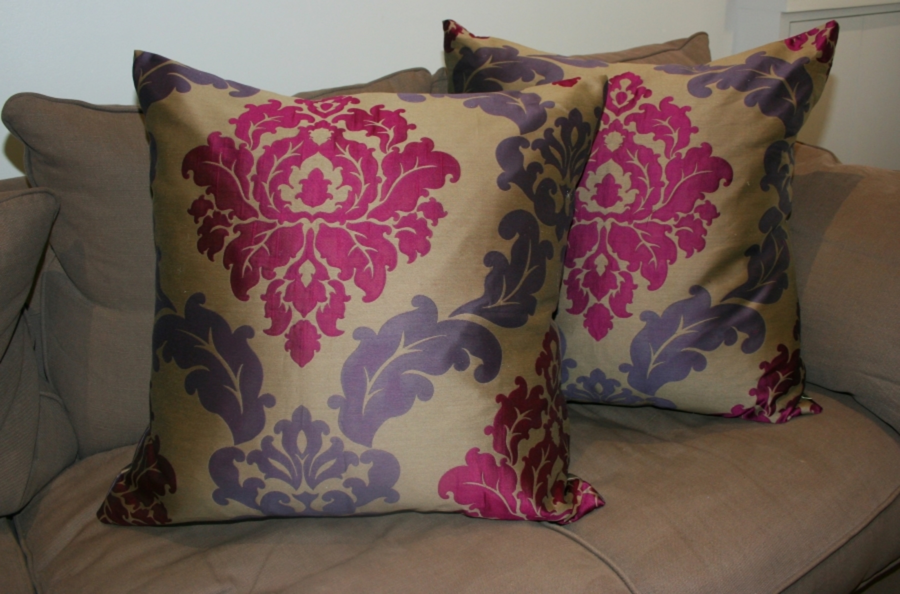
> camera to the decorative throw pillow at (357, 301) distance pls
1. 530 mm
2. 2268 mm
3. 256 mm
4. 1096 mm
4.
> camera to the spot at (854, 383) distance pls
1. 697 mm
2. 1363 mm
2.
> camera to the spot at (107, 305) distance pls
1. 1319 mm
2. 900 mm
1.
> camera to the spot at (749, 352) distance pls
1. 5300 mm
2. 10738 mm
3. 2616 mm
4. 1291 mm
4.
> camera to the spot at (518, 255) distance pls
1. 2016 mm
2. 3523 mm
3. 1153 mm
3.
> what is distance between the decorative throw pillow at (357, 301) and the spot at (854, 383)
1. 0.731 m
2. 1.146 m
1.
